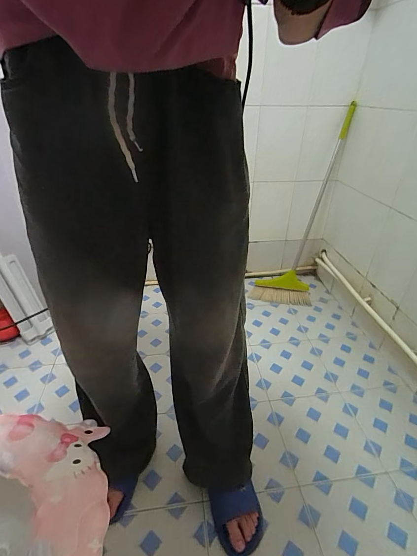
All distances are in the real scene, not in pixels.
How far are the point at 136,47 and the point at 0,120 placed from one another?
999 mm

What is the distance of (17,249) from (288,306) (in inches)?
45.20

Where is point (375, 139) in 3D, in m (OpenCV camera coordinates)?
(0.636, -0.525, 1.111)

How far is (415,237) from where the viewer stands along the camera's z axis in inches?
38.16

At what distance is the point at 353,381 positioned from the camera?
1048mm

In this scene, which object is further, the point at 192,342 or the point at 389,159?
the point at 389,159

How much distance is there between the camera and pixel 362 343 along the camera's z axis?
1181 mm

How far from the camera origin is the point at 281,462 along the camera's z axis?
818 millimetres

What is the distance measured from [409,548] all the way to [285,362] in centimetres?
56.3

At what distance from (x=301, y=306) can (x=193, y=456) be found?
902mm

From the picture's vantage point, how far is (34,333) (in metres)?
1.183

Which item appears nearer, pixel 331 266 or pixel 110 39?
pixel 110 39

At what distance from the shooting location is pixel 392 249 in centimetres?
106.2

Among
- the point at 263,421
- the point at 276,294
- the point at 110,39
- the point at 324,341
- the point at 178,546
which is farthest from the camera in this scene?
the point at 276,294

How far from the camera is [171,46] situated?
25.0 cm

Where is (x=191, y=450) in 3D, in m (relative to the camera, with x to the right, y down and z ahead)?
(-0.040, 0.407, 0.690)

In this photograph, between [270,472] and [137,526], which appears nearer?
[137,526]

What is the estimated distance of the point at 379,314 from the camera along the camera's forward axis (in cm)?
112.0

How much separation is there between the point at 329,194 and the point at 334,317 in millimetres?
611

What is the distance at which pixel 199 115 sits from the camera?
0.397m

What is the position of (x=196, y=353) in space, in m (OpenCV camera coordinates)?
(-0.024, 0.157, 0.608)

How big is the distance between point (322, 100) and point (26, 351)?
1587 mm

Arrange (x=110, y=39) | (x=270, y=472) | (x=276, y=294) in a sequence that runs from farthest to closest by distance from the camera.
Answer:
(x=276, y=294), (x=270, y=472), (x=110, y=39)
